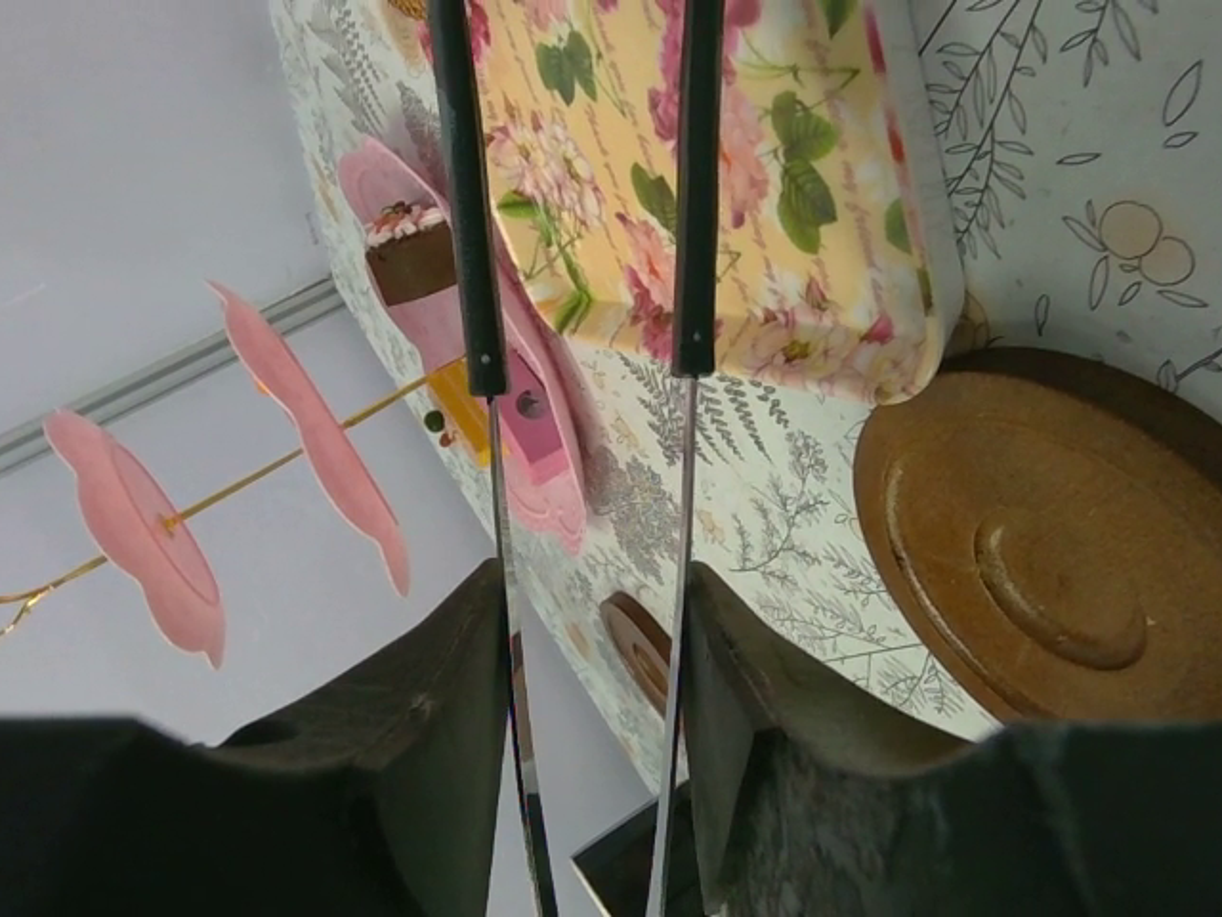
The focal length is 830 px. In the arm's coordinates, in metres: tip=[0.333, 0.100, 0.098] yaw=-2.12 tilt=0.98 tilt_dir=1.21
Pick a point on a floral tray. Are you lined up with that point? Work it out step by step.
Floral tray: pixel (839, 258)
Where the gripper would land, going straight down: (906, 374)
Error right in the image ~ -0.033 m
Error up in the image ~ 0.000 m
Image right, in the arm's axes = (cos(yaw), sin(yaw)) = (cos(-2.12), sin(-2.12)) = (-0.522, -0.853)
Image up, in the arm's axes = (-sin(yaw), cos(yaw)) = (0.853, -0.522)
Move = error right * image right + error up * image up = -0.033 * (-0.522, -0.853) + 0.000 * (0.853, -0.522) = (0.017, 0.028) m
Goal = tip + move = (0.333, 0.100) + (0.017, 0.028) = (0.350, 0.128) m
Length of the move = sqrt(0.017**2 + 0.028**2) = 0.033 m
Lined up (within 0.02 m)? 0.033 >= 0.02, so no
